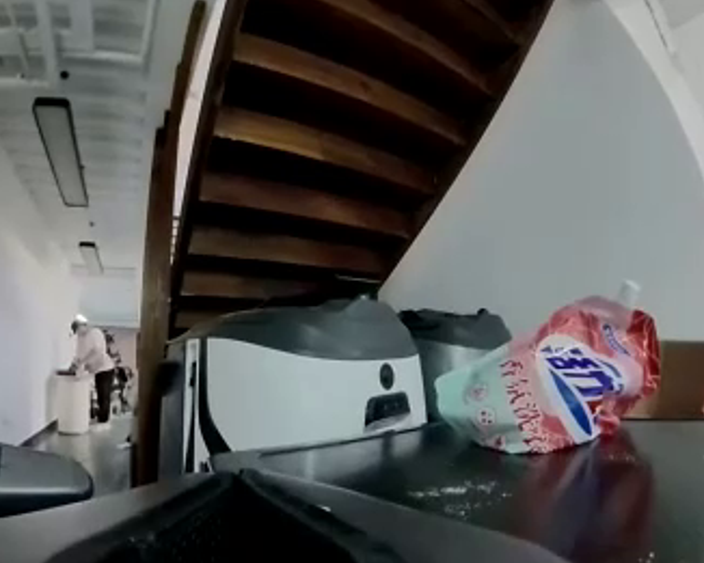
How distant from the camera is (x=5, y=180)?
165.5 centimetres

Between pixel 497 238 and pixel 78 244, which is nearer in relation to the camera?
pixel 497 238

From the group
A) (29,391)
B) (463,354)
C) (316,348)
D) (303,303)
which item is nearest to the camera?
(316,348)

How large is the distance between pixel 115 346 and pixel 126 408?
1.14 metres

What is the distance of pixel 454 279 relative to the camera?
1787 millimetres

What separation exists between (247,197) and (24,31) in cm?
137.3

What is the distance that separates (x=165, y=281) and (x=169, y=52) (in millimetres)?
1221

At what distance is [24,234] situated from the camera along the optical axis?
7.098ft

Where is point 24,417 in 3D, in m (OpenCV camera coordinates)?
(-3.317, 1.466, 2.119)

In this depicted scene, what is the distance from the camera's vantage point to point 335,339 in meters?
0.65

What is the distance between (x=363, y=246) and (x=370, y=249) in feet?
0.17

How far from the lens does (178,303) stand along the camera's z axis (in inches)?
66.26

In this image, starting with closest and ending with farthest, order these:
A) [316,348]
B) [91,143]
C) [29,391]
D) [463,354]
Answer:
[316,348] → [463,354] → [91,143] → [29,391]

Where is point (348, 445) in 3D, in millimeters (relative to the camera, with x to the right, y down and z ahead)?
(5, 208, 402)

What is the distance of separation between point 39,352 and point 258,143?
12.781 feet

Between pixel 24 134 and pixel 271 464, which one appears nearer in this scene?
pixel 271 464

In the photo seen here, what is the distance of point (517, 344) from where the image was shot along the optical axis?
0.42m

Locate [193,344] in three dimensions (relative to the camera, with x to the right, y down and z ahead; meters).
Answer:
(-0.377, 0.153, 0.720)

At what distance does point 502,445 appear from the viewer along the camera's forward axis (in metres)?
0.37

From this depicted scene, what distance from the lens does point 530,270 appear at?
4.842 ft

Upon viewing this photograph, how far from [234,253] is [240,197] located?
1.024ft

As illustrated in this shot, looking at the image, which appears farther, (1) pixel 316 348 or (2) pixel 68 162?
(2) pixel 68 162

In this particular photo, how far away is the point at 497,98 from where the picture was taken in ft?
5.24
